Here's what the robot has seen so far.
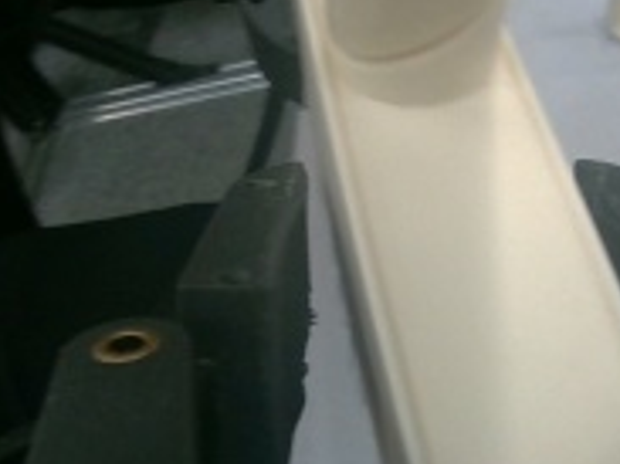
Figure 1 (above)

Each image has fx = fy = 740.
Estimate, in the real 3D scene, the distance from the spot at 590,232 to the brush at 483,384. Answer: 0.9 inches.
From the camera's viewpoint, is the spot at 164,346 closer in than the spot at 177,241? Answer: Yes.
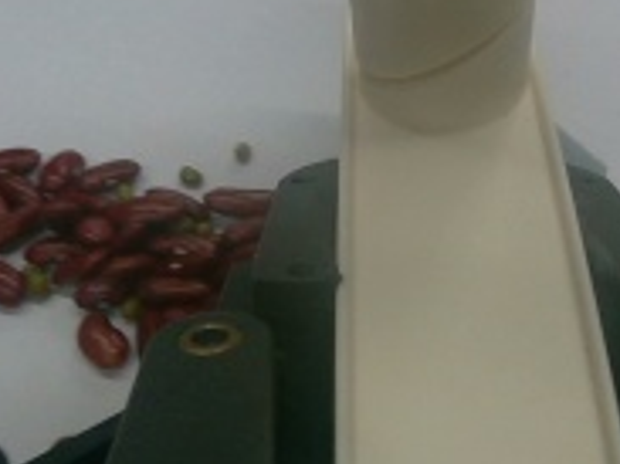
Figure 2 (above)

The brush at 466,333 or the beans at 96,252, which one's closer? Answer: The brush.
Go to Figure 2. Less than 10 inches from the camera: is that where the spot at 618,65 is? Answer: Yes.
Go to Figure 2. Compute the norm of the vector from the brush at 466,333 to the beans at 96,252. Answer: 4.2 inches.
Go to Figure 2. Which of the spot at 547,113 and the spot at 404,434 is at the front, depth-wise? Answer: The spot at 404,434.
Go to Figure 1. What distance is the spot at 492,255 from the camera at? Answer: 3.2 inches.
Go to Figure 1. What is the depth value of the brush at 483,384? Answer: 2.9 inches.
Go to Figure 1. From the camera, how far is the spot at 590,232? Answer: 3.2 inches.
